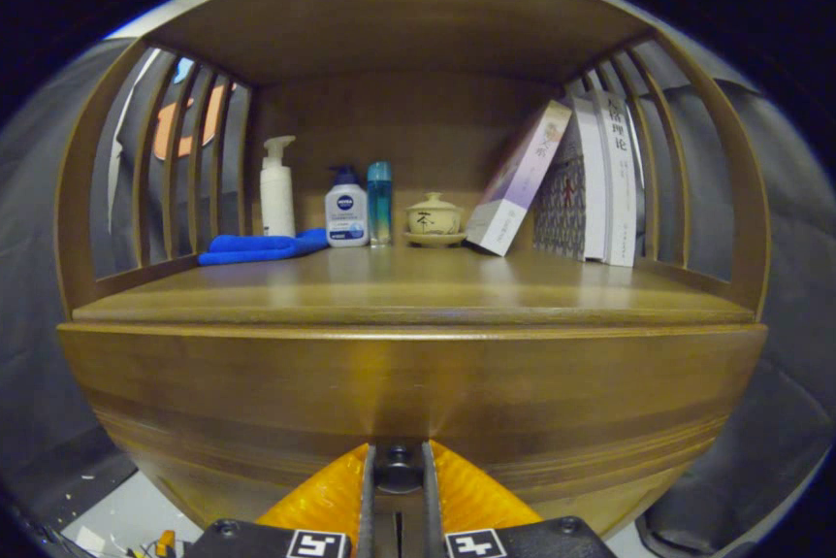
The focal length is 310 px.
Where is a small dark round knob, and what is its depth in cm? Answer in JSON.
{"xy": [398, 466], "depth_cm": 12.3}
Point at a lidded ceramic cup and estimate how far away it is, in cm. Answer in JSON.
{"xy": [434, 215], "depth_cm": 37.1}
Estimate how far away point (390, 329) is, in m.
0.130
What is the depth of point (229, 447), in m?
0.154
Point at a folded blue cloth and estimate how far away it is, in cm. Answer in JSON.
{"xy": [260, 247], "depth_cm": 32.7}
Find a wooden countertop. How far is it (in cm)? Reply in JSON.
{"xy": [410, 286], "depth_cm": 17.5}
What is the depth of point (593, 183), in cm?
26.7
